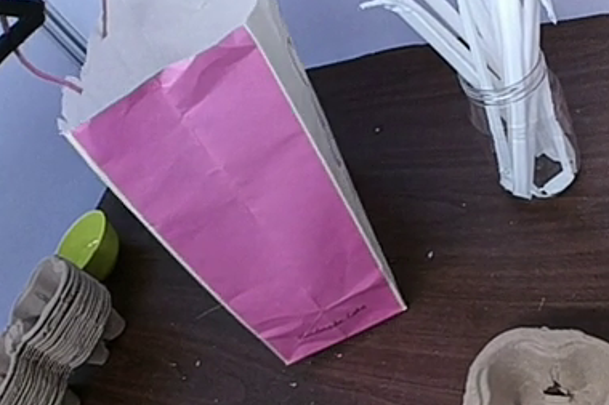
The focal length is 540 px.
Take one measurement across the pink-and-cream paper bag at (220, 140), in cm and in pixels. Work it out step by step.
True size ≈ 13.1 cm
Opposite edges: (109, 185), (316, 102)
Size in pixels = √((316 − 109)² + (185 − 102)²) = 223 px
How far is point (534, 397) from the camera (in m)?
0.34
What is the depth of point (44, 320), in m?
0.50
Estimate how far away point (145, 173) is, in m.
0.29
